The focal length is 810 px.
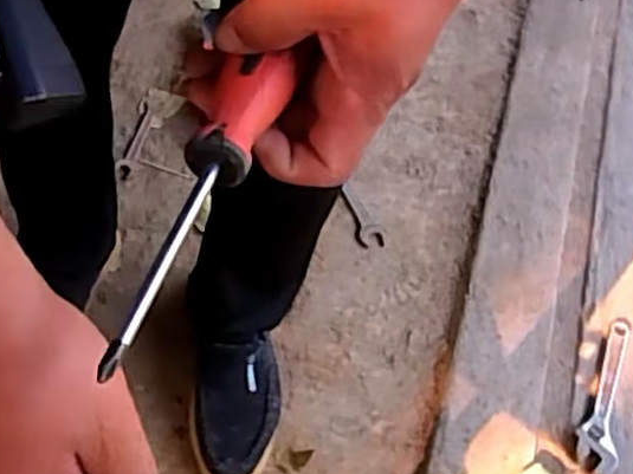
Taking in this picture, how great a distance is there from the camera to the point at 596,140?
1.225 meters

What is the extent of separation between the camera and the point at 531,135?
1.201 meters

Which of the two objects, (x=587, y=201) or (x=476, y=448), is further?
(x=587, y=201)

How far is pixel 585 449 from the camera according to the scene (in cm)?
97.6

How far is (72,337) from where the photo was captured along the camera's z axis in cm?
29.5

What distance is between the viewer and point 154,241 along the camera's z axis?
1073 mm

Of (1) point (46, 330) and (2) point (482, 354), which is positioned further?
(2) point (482, 354)

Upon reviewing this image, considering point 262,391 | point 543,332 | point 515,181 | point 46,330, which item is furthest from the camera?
point 515,181

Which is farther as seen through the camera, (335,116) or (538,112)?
(538,112)

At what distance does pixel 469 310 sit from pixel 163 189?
43.5 cm

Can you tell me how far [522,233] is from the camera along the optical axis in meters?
1.121

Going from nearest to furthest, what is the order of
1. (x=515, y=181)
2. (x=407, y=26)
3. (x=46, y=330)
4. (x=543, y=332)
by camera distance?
(x=46, y=330) → (x=407, y=26) → (x=543, y=332) → (x=515, y=181)

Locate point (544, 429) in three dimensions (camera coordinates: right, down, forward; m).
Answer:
(0.260, 0.220, 0.988)

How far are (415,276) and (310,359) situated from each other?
0.185 metres

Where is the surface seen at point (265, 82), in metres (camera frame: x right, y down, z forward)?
(-0.021, -0.065, 0.333)

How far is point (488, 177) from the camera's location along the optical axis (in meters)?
1.164

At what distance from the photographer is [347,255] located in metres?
1.097

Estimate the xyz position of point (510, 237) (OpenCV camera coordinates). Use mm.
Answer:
(256, -2, 1116)

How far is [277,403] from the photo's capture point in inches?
37.98

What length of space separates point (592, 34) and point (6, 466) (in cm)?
127.2

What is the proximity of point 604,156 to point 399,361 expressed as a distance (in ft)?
1.467

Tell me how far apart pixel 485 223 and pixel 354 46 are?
825 mm

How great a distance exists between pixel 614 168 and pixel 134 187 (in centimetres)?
68.0
